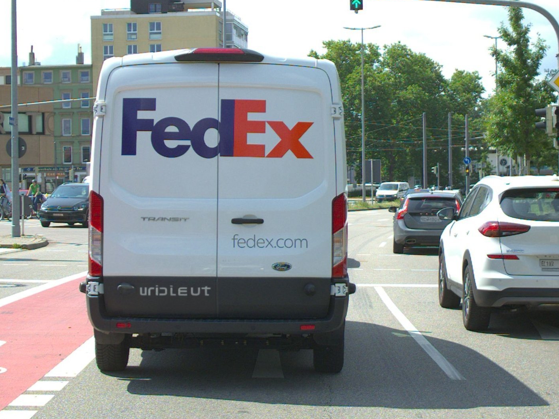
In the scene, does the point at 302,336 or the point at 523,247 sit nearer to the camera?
the point at 302,336

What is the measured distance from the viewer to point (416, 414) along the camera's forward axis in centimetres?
924

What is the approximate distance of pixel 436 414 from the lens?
9168 millimetres

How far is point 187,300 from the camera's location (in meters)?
9.81

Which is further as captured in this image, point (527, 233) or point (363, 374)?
point (527, 233)

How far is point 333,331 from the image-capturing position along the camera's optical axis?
9.77 meters

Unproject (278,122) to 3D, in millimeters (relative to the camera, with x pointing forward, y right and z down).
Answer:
(9866, -8, -626)

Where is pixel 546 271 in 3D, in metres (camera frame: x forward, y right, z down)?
(13.36, 2.62, 0.61)

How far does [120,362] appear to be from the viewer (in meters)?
10.6

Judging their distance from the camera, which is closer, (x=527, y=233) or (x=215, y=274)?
(x=215, y=274)

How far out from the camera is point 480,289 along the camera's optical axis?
14.1 m

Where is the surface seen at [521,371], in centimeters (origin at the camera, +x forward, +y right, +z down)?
(1135, 202, 134)

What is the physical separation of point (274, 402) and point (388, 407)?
2.67 feet

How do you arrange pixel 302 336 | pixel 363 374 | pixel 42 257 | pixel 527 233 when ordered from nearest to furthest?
pixel 302 336 → pixel 363 374 → pixel 527 233 → pixel 42 257

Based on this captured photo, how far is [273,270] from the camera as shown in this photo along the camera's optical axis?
32.1 ft

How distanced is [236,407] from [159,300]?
1.02 m

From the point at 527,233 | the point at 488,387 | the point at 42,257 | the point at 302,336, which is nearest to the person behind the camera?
the point at 302,336

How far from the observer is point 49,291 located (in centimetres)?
1922

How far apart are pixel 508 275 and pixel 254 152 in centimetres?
447

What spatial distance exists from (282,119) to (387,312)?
23.0ft

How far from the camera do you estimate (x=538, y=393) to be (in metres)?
10.3

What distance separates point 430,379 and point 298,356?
107cm

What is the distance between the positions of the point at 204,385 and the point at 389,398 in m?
1.45
